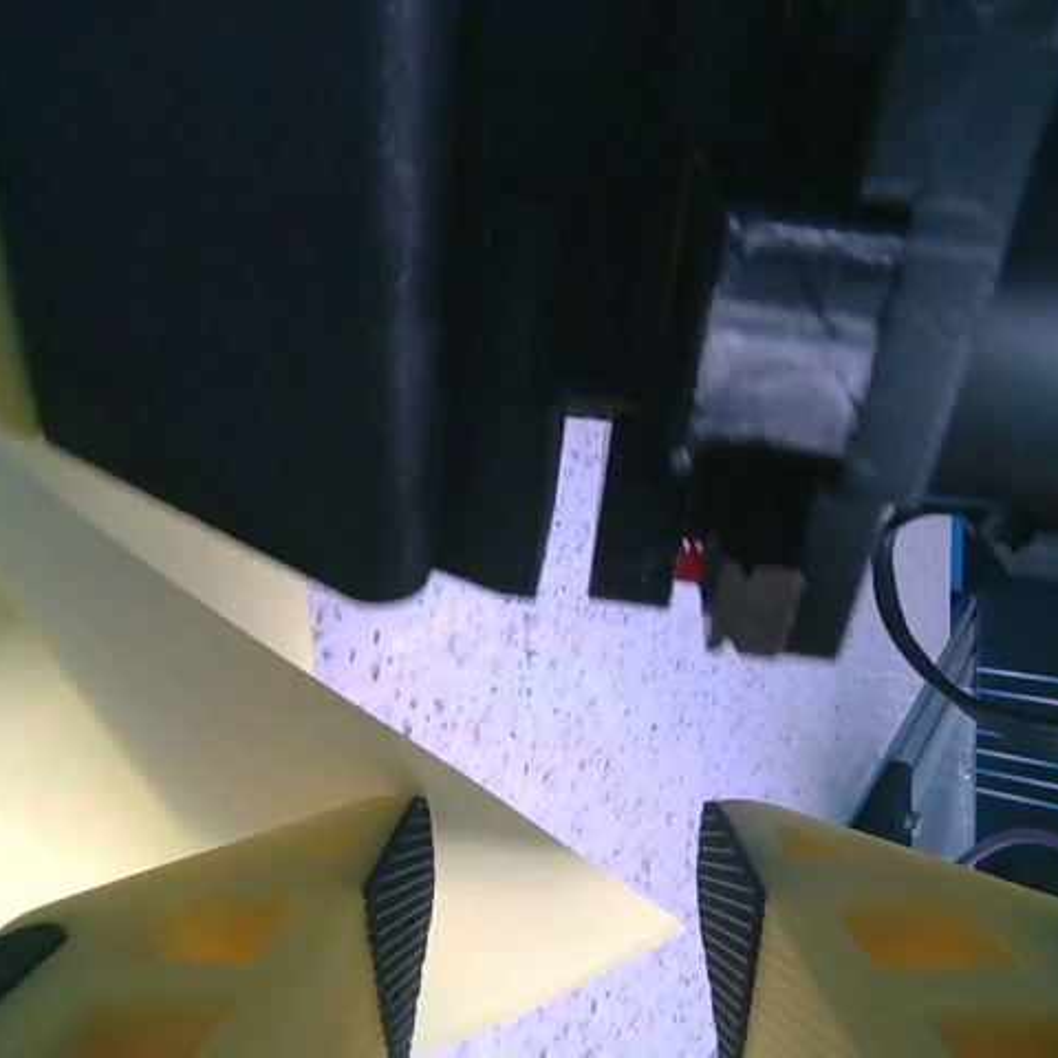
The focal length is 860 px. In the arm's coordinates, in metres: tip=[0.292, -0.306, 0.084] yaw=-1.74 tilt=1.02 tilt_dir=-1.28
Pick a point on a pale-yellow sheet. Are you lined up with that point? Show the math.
Pale-yellow sheet: at (113, 728)
Spot straight below the gripper: (196, 725)
Gap right in the image ≈ -0.012 m
Gap up in the image ≈ 0.002 m
Image right, in the arm's axes = (cos(yaw), sin(yaw)) = (cos(-1.74), sin(-1.74)) = (-0.168, -0.986)
Image up, in the arm's axes = (-sin(yaw), cos(yaw)) = (0.986, -0.168)
Move = gap right × image right + gap up × image up = -0.012 × (-0.168, -0.986) + 0.002 × (0.986, -0.168) = (0.004, 0.011) m
Goal = tip + move = (0.292, -0.306) + (0.004, 0.011) = (0.296, -0.295) m
Distance to move = √(0.004² + 0.011²) = 0.012 m
Lined up (within 0.02 m)? 0.012 < 0.02, so yes
